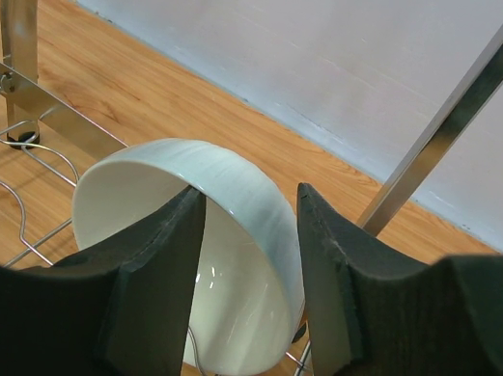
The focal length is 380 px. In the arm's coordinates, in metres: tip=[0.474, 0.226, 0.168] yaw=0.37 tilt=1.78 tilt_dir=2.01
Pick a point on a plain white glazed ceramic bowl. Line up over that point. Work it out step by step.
Plain white glazed ceramic bowl: pixel (248, 289)
Going straight down, the gripper lands at: (250, 191)
Offset right in the image ≈ 0.021 m
Offset up in the image ≈ -0.002 m
Image right, in the arm's axes = (cos(yaw), sin(yaw)) = (cos(0.37), sin(0.37)) = (0.932, 0.362)
Image up, in the arm's axes = (-sin(yaw), cos(yaw)) = (-0.362, 0.932)
Move = offset right × image right + offset up × image up = 0.021 × (0.932, 0.362) + (-0.002) × (-0.362, 0.932) = (0.020, 0.006) m
Target = tip + move = (0.474, 0.226) + (0.020, 0.006) = (0.494, 0.232) m
Distance to move = √(0.020² + 0.006²) = 0.021 m
Lined up before the move (within 0.02 m)? 0.021 ≥ 0.02, so no
